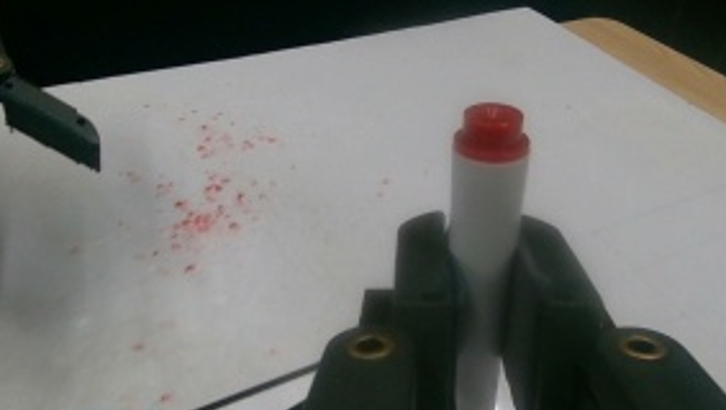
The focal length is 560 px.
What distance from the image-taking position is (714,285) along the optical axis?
0.236m

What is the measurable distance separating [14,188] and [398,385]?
0.318 meters

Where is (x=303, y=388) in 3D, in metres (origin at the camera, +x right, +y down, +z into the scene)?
(-0.021, 0.068, 0.205)

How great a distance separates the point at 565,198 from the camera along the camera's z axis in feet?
0.956

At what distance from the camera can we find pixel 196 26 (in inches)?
25.27

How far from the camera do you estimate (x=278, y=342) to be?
0.227 metres

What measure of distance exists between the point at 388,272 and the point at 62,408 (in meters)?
0.135

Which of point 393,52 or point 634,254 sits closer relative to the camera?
point 634,254

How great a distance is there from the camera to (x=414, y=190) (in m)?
0.301

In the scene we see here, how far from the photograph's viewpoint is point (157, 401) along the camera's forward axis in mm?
209

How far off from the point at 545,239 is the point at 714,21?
1.369 m

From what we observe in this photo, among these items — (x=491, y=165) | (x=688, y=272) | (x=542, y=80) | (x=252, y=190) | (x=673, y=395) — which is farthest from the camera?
(x=542, y=80)

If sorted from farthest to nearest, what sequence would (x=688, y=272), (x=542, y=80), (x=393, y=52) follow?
(x=393, y=52) → (x=542, y=80) → (x=688, y=272)

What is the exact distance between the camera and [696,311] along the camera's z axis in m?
0.225

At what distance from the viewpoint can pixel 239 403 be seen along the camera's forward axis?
201 mm

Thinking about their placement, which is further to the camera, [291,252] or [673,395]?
[291,252]

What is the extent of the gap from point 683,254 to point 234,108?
0.281 meters

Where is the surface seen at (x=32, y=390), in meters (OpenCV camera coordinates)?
(-0.122, 0.069, 0.216)

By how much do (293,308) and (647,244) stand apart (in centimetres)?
17.2

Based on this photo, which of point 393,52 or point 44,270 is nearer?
point 44,270

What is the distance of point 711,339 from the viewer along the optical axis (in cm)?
21.3

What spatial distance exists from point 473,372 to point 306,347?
0.455 feet

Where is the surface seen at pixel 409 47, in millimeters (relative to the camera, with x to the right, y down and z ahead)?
(38, -123, 446)
